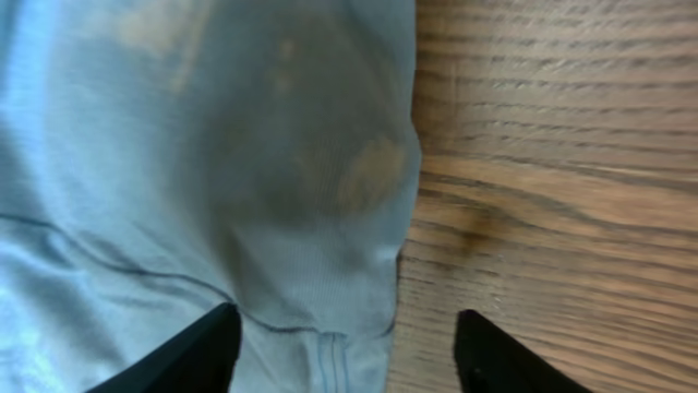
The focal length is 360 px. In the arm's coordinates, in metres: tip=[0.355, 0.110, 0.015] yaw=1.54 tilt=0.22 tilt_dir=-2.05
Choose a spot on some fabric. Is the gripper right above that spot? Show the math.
Fabric: at (209, 146)
Going straight down, the gripper lands at: (359, 284)
Gap right in the image ≈ -0.041 m
Gap up in the image ≈ 0.043 m
Image right, in the arm's axes = (cos(yaw), sin(yaw)) = (cos(1.54), sin(1.54)) = (0.031, 1.000)
Image up, in the arm's axes = (-sin(yaw), cos(yaw)) = (-1.000, 0.031)
Move = gap right × image right + gap up × image up = -0.041 × (0.031, 1.000) + 0.043 × (-1.000, 0.031) = (-0.044, -0.040) m
Goal = tip + move = (0.355, 0.110) + (-0.044, -0.040) = (0.311, 0.070) m
Distance to move = √((-0.044)² + (-0.040)²) = 0.059 m
Lined up (within 0.02 m)? 0.059 ≥ 0.02, so no
